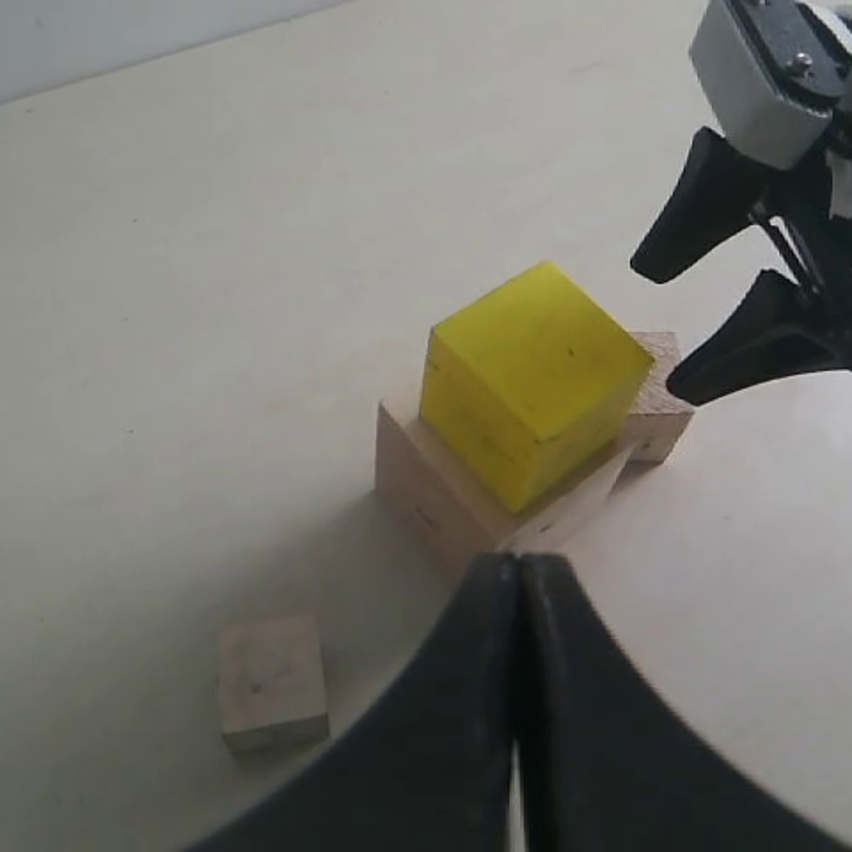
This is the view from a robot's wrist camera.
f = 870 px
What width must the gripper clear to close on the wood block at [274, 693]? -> 3.8 cm.
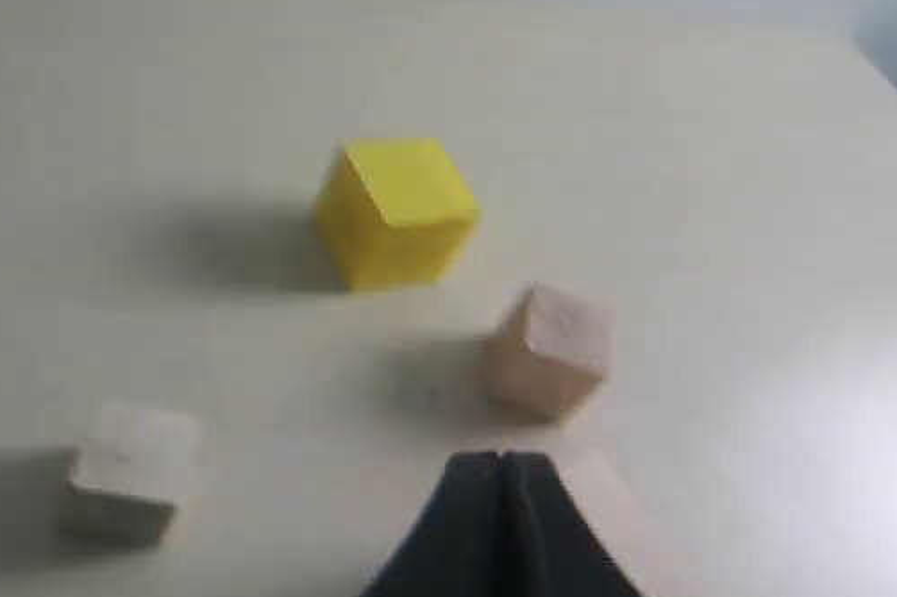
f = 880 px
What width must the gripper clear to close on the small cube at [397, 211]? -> 9.0 cm.
